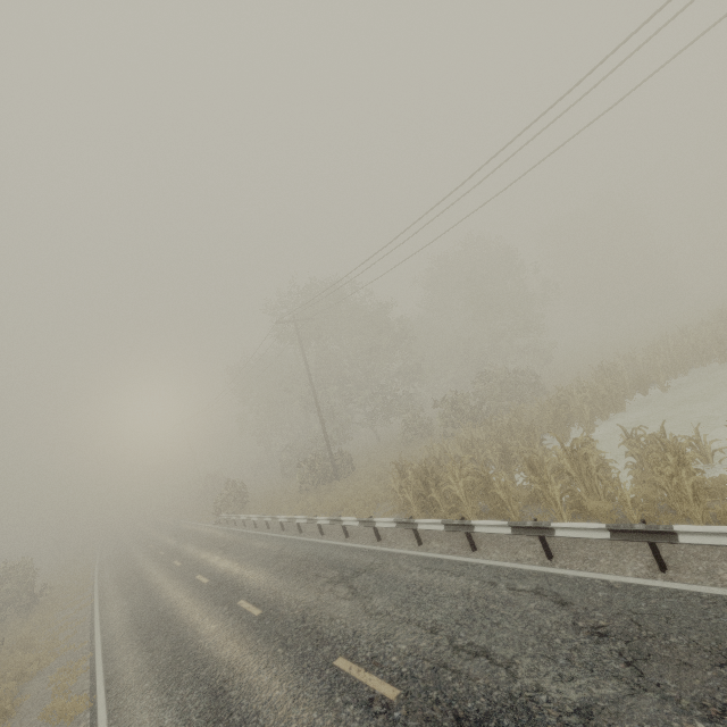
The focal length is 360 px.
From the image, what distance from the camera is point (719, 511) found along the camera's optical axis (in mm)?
6742

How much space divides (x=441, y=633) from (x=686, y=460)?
5.64 m

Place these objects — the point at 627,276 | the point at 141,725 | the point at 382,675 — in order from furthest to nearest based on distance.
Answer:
1. the point at 627,276
2. the point at 141,725
3. the point at 382,675

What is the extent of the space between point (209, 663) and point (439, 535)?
667cm

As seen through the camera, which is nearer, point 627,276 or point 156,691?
point 156,691

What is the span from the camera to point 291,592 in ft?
34.5

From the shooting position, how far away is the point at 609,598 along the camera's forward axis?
589 centimetres

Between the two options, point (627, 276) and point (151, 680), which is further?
point (627, 276)

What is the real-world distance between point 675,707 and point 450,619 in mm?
3477

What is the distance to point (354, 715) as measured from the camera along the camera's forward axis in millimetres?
5496

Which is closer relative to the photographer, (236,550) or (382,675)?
(382,675)

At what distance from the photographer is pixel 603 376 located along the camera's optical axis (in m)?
19.4

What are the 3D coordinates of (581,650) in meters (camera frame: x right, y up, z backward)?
(3.06, -4.03, -5.11)

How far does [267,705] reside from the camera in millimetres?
6422

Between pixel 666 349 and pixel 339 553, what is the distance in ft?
64.6

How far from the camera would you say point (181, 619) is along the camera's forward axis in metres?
11.8

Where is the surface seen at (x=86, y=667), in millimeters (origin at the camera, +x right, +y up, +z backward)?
(-8727, -9587, -11469)

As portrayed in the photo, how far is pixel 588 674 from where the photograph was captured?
15.5ft

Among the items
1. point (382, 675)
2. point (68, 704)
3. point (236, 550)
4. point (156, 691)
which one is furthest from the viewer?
point (236, 550)
